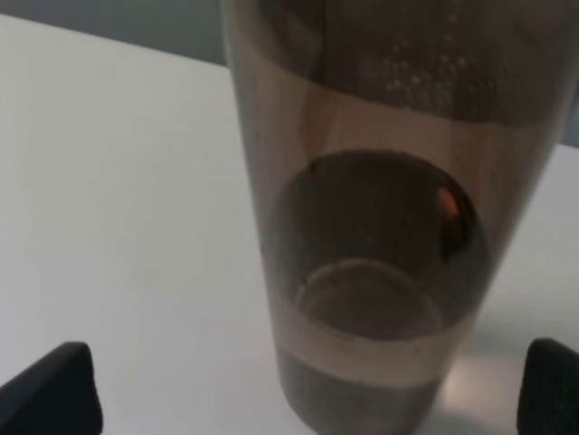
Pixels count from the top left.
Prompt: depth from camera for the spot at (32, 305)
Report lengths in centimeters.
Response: 25.9

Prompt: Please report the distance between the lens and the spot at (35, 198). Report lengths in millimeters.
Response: 303

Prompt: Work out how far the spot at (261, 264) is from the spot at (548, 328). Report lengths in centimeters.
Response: 13.6

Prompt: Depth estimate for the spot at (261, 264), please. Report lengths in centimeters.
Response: 27.5

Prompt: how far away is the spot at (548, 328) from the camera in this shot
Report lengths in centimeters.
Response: 25.3

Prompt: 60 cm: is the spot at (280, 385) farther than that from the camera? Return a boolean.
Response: False

